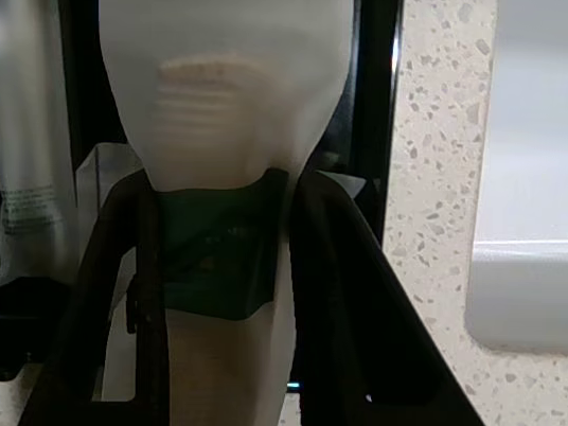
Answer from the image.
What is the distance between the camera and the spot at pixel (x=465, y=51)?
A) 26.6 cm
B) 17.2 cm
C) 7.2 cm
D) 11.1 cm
A
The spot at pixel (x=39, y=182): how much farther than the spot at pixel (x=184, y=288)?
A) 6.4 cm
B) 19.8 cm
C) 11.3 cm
C
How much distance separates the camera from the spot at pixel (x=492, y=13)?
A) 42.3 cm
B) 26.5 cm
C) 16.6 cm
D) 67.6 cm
B
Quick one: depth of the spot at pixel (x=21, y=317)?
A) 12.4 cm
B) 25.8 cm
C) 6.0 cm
B
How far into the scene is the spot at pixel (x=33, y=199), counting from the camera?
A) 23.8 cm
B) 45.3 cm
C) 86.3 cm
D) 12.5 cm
A
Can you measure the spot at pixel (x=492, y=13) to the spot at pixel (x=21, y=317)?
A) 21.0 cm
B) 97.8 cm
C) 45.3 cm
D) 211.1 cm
A
